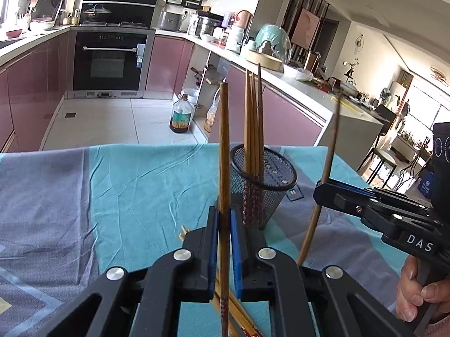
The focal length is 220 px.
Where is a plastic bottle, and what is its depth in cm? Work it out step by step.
Position in the image: (181, 112)
Edge pixels: (178, 133), (185, 94)
Size in pixels = √((185 - 178)² + (133 - 94)²) = 40 px
Actual size ≈ 34.6 cm
Depth = focal length · actual size / size in pixels = 220 · 34.6 / 40 = 190.3 cm
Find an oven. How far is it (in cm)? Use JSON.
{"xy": [111, 58], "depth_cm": 185.1}
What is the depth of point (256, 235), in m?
0.098
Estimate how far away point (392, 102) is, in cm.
491.7
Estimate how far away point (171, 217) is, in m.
0.277
